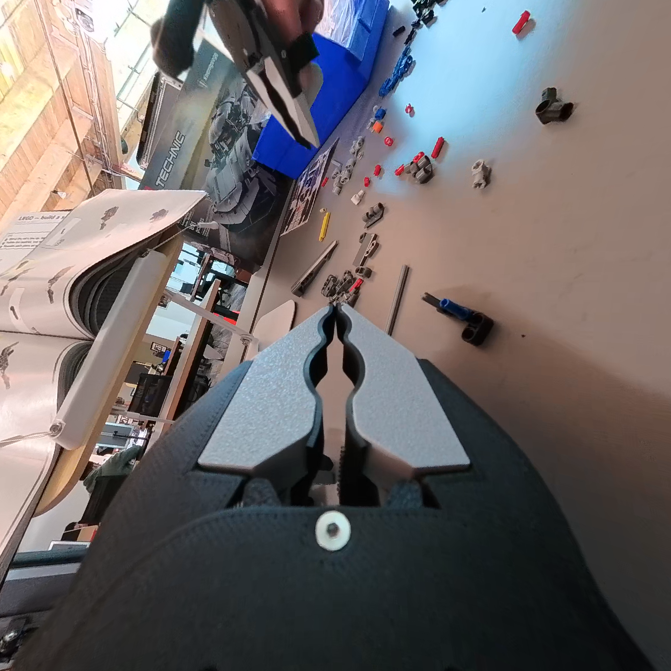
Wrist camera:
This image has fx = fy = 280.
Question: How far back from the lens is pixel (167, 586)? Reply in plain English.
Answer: Pixel (167, 586) has a depth from the camera of 4.3 centimeters.

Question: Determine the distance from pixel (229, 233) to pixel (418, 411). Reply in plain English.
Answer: The segment joining pixel (229, 233) and pixel (418, 411) has a length of 64.2 centimeters.

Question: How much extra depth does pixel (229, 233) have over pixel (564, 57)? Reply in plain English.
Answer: Pixel (229, 233) sits deeper in the scene than pixel (564, 57), by 46.2 centimeters.

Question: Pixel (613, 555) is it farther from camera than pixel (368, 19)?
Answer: no

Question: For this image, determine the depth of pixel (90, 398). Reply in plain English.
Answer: From the lens, pixel (90, 398) is about 26.2 centimeters away.

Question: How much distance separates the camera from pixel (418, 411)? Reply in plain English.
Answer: In this image, the depth of pixel (418, 411) is roughly 7.6 centimeters.

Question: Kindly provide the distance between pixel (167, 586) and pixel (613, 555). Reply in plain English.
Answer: The segment joining pixel (167, 586) and pixel (613, 555) has a length of 11.6 centimeters.

